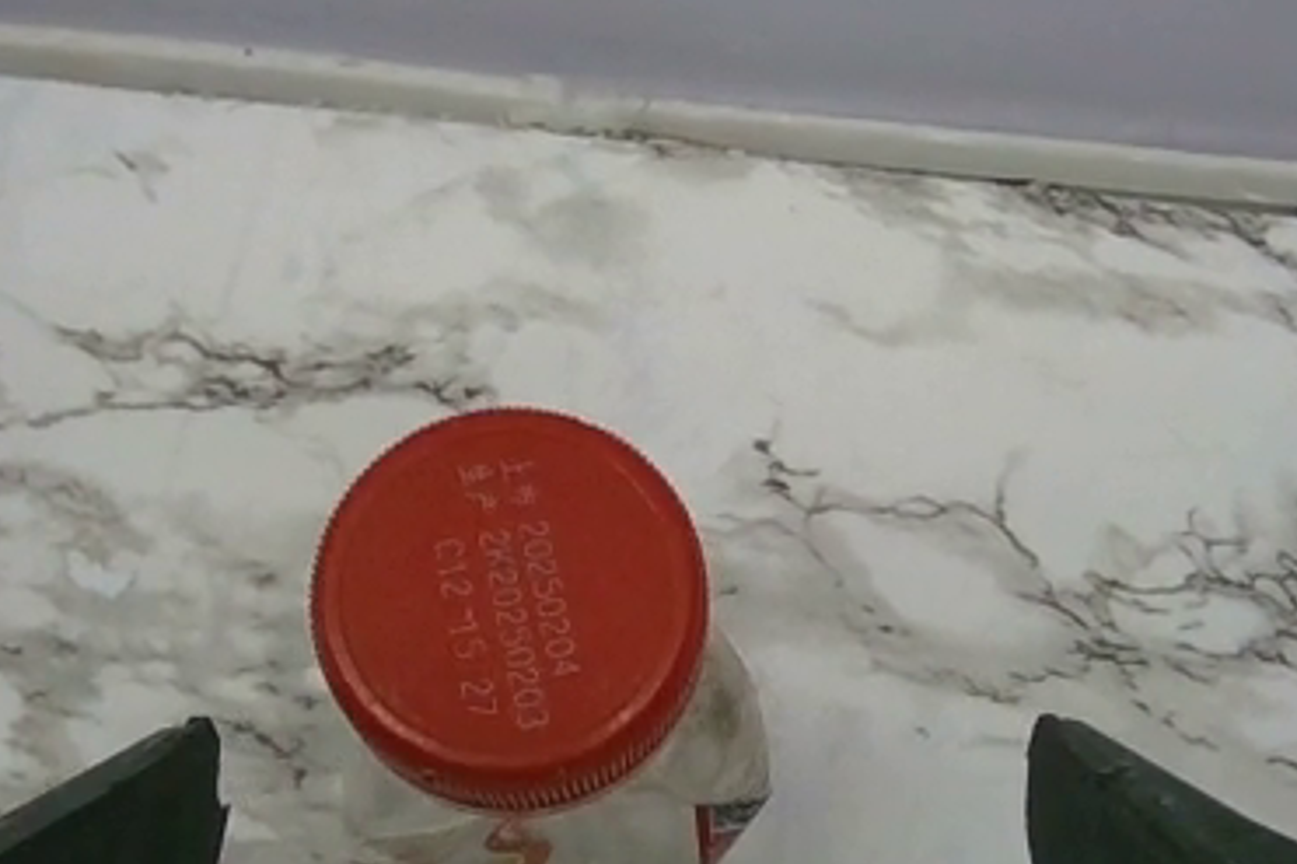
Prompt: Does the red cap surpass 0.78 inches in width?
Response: yes

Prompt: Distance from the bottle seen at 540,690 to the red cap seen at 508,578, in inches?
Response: approximately 0.5 inches

